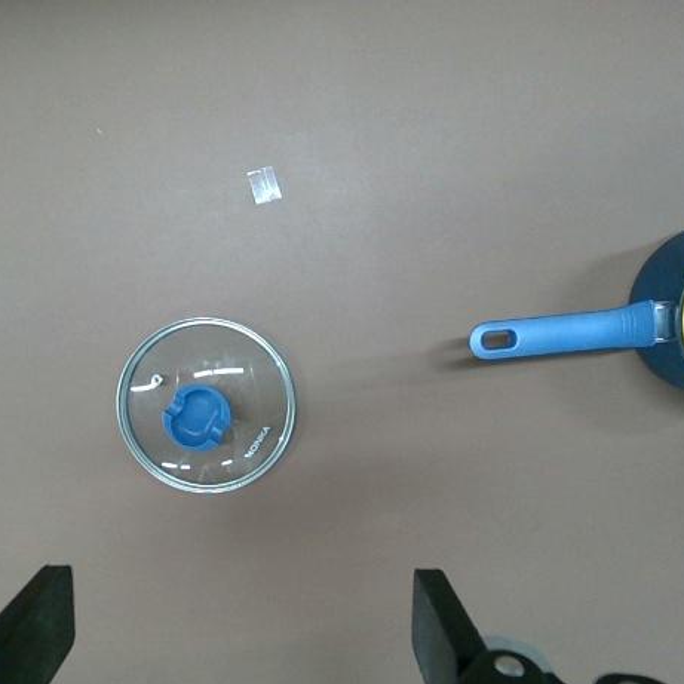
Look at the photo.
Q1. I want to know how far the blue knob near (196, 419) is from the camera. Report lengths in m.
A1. roughly 0.519 m

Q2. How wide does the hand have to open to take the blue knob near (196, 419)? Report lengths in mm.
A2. roughly 53 mm

